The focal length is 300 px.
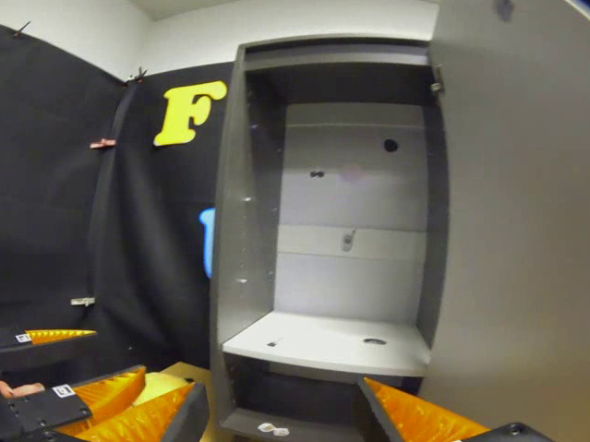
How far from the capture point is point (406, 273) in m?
0.593

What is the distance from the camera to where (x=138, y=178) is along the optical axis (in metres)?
0.894

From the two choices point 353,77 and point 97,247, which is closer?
point 353,77

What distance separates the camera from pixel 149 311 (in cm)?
84.1

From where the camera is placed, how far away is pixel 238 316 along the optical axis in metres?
0.469

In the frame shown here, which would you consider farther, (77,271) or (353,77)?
(77,271)

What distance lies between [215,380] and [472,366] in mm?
388

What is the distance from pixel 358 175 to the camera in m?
0.646

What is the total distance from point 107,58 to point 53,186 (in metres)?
0.715

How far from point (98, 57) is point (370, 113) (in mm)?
1145

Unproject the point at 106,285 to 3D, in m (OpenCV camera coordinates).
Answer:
(-0.642, 0.234, 0.836)

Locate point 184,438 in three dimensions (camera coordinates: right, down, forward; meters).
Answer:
(-0.044, 0.097, 0.080)

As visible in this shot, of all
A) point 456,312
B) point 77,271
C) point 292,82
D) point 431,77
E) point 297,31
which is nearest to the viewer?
point 456,312

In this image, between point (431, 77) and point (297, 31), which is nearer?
point (431, 77)

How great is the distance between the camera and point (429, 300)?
512mm

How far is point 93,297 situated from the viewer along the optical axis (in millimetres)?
819

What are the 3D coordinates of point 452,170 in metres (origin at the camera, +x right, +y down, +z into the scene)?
(0.208, -0.081, 0.346)

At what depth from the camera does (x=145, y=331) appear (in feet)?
2.697

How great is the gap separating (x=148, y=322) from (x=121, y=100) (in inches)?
39.82

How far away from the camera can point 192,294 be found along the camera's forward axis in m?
0.815

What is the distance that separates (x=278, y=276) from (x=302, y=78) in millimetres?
484

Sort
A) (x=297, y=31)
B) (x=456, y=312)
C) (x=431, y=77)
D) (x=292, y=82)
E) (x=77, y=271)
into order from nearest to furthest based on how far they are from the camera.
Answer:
(x=456, y=312), (x=431, y=77), (x=292, y=82), (x=77, y=271), (x=297, y=31)

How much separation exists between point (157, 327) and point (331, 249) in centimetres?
65.0
